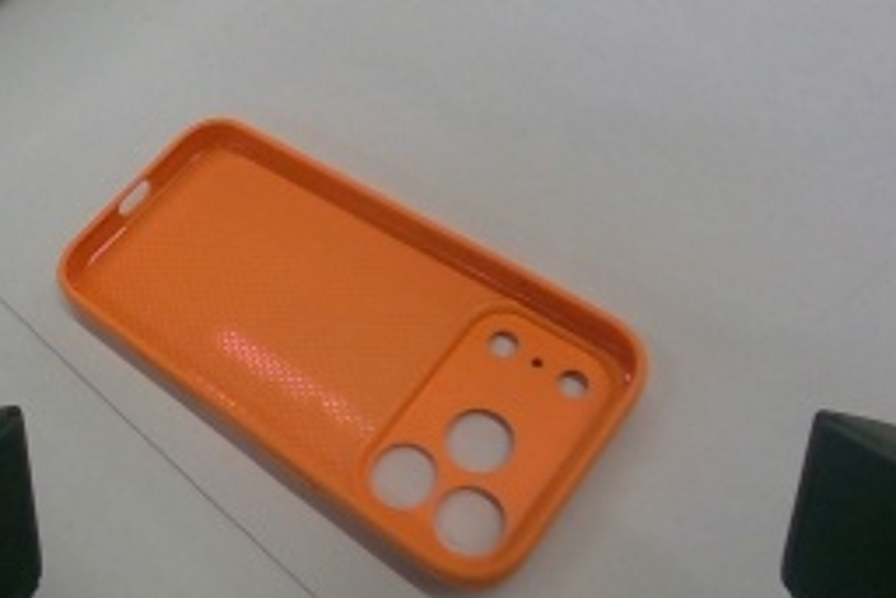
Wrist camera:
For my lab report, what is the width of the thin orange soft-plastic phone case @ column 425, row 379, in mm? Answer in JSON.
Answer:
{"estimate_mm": 77}
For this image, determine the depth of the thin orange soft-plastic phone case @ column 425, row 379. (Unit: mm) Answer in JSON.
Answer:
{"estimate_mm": 198}
